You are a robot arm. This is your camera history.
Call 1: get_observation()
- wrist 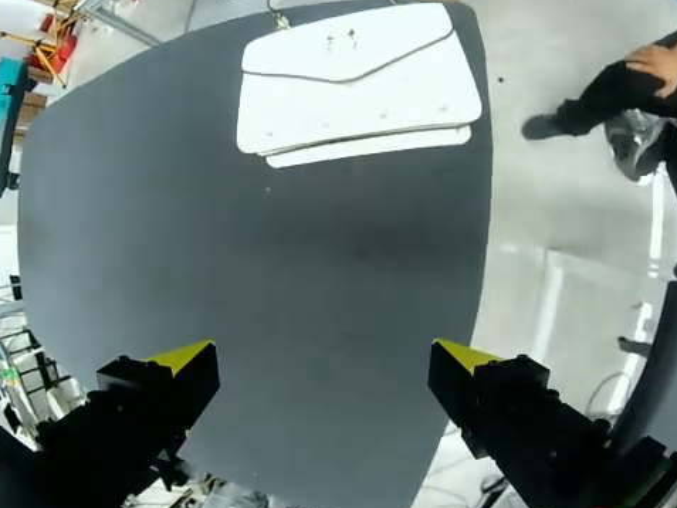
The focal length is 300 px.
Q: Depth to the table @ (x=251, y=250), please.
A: 308 mm
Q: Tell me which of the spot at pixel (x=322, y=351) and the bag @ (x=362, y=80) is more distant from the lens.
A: the spot at pixel (x=322, y=351)
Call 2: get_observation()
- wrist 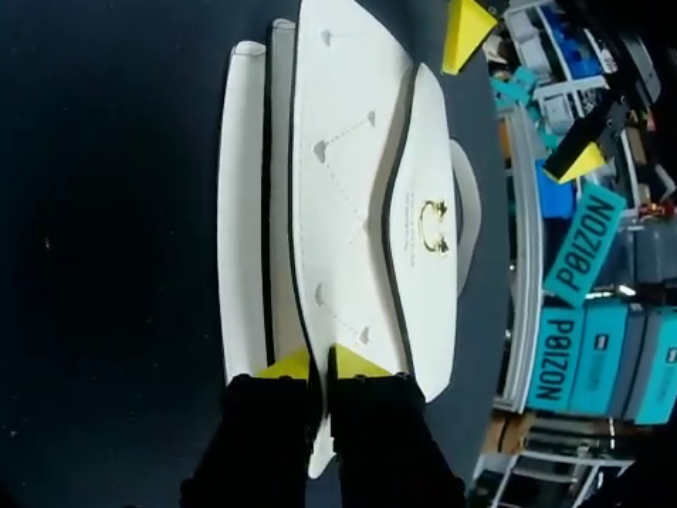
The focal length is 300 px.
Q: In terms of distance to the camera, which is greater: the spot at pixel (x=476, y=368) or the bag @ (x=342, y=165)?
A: the spot at pixel (x=476, y=368)
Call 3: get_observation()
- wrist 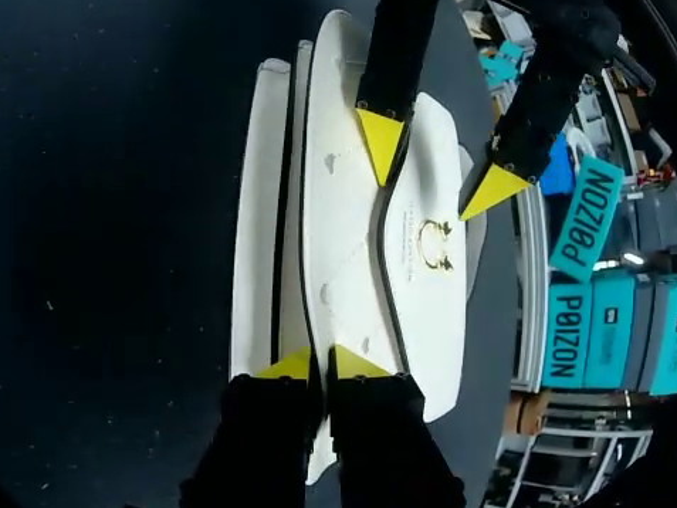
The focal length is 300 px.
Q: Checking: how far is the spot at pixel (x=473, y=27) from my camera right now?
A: 1842 mm
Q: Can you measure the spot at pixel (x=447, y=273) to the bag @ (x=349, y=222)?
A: 77 mm
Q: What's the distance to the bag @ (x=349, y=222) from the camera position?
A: 123 mm
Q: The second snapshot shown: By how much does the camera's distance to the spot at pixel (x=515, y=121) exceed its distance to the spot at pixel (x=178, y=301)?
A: 667 mm
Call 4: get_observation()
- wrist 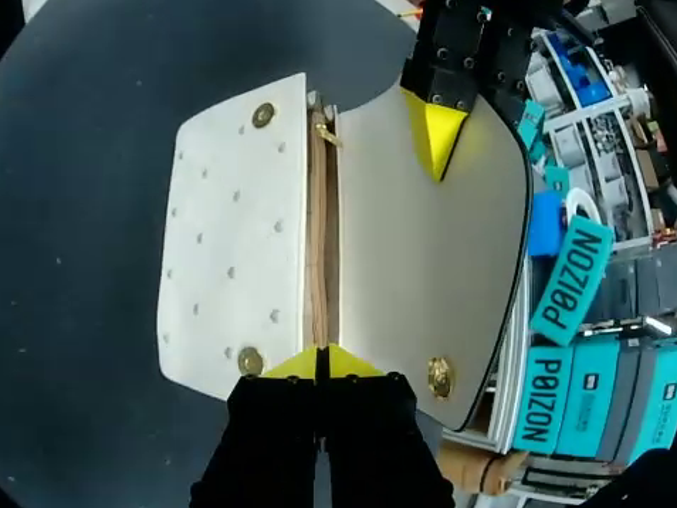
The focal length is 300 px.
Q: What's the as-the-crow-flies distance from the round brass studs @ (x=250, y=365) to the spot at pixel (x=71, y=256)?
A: 176 mm
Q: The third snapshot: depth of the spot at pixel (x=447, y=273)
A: 166 mm
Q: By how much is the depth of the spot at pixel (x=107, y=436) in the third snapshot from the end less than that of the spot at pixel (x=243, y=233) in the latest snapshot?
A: 88 mm
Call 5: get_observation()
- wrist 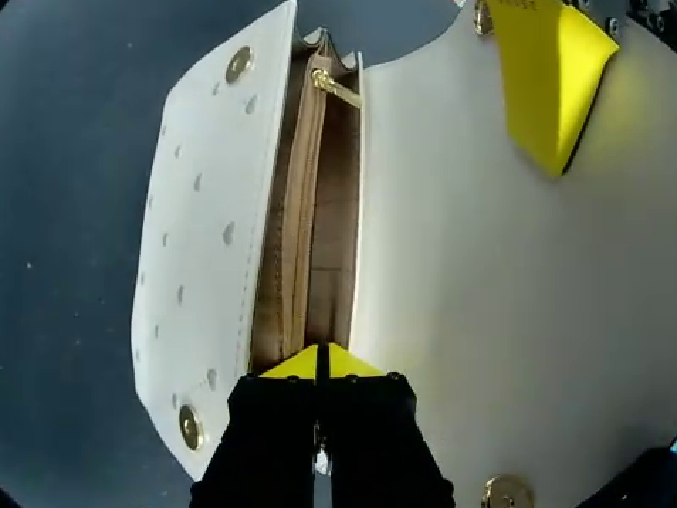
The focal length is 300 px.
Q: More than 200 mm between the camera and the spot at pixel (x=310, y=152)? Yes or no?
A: no
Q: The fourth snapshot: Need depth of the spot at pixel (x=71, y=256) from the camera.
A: 171 mm
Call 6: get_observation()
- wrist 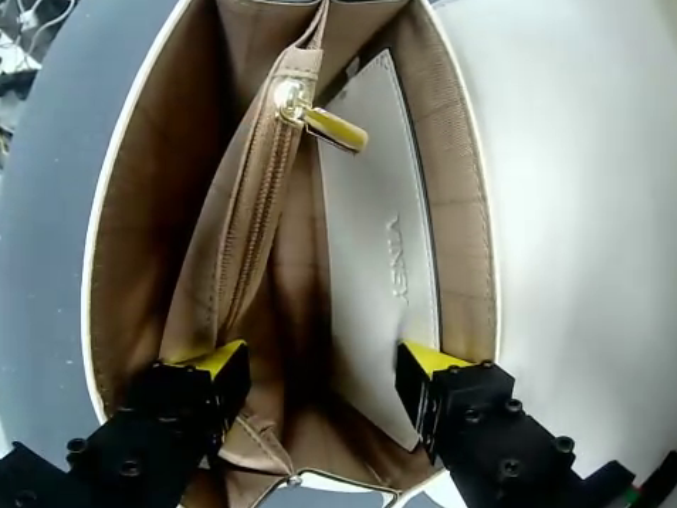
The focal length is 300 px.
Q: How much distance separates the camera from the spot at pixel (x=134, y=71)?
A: 154 mm
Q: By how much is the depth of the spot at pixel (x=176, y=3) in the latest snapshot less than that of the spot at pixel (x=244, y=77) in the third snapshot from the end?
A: 125 mm
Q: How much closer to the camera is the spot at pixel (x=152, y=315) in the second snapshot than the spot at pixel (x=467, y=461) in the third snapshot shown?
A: 208 mm
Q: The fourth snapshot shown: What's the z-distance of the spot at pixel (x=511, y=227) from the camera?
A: 88 mm
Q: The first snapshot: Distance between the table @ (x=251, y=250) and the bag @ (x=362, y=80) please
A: 201 mm
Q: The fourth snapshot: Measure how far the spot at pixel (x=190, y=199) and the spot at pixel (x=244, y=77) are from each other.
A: 177 mm
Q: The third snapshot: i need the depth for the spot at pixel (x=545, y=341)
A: 754 mm
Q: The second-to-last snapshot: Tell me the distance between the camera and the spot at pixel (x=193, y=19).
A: 179 mm
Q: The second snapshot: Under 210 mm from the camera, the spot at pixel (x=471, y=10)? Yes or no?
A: yes
